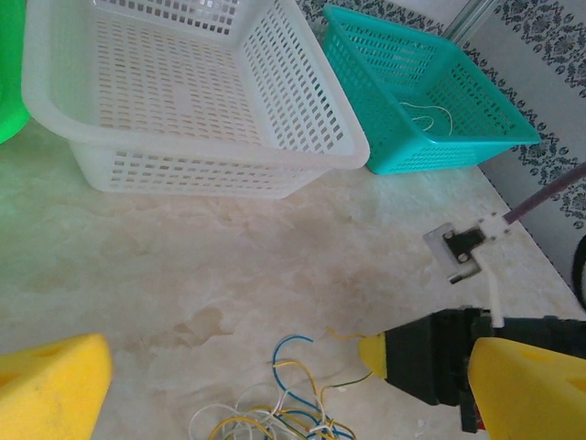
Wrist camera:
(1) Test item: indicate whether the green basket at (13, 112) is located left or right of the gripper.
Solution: Looks like left.
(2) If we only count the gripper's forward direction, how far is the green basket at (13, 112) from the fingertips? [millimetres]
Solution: Roughly 137 millimetres ahead of the tips.
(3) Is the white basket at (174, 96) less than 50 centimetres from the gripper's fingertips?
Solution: yes
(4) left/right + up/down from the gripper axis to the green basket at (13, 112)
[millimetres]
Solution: It's 156 millimetres to the left and 40 millimetres up.
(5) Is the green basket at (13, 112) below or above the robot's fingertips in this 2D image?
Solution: In the 2D image, the green basket at (13, 112) is above the robot's fingertips.
